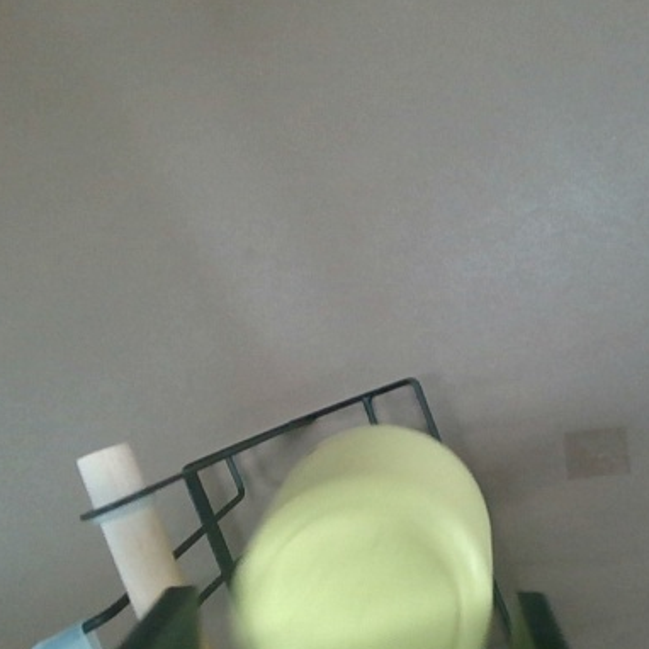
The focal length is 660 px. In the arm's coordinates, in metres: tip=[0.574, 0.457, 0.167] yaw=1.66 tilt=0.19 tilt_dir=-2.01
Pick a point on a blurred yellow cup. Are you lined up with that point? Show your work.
Blurred yellow cup: at (362, 586)
Spot straight below the gripper: (360, 615)
Gap right in the image: about 0.002 m
Gap up in the image: about 0.009 m
Image right, in the arm's axes = (cos(yaw), sin(yaw)) = (cos(1.66), sin(1.66)) = (-0.089, 0.996)
Image up, in the arm's axes = (-sin(yaw), cos(yaw)) = (-0.996, -0.089)
Move = gap right * image right + gap up * image up = 0.002 * (-0.089, 0.996) + 0.009 * (-0.996, -0.089) = (-0.009, 0.001) m
New position = tip + move = (0.574, 0.457) + (-0.009, 0.001) = (0.565, 0.458) m
Length of the move = sqrt((-0.009)^2 + 0.001^2) = 0.009 m
Lined up (within 0.02 m)? 0.009 < 0.02, so yes
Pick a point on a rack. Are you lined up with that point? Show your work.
Rack: at (313, 428)
Spot straight below the gripper: (360, 615)
Gap right in the image: about -0.061 m
Gap up in the image: about 0.030 m
Image right, in the arm's axes = (cos(yaw), sin(yaw)) = (cos(1.66), sin(1.66)) = (-0.089, 0.996)
Image up, in the arm's axes = (-sin(yaw), cos(yaw)) = (-0.996, -0.089)
Move = gap right * image right + gap up * image up = -0.061 * (-0.089, 0.996) + 0.030 * (-0.996, -0.089) = (-0.024, -0.063) m
New position = tip + move = (0.574, 0.457) + (-0.024, -0.063) = (0.550, 0.394) m
Length of the move = sqrt((-0.024)^2 + (-0.063)^2) = 0.067 m
Lined up (within 0.02 m)? 0.067 >= 0.02, so no
